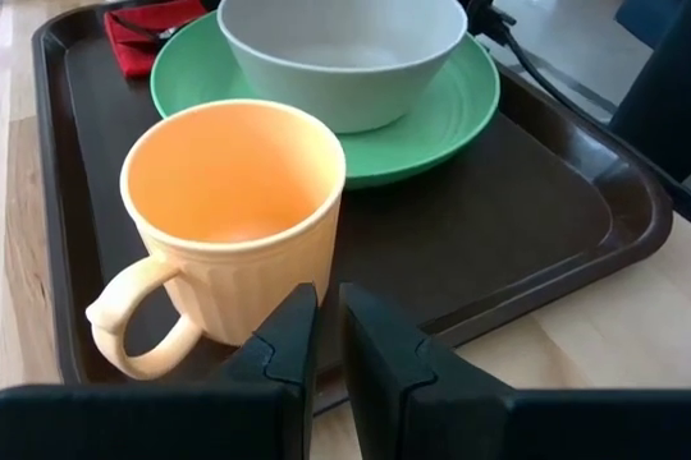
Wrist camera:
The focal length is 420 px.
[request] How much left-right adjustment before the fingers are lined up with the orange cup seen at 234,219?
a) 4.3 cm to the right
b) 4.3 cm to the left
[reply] b
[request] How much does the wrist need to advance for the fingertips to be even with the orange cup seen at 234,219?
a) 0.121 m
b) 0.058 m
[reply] a
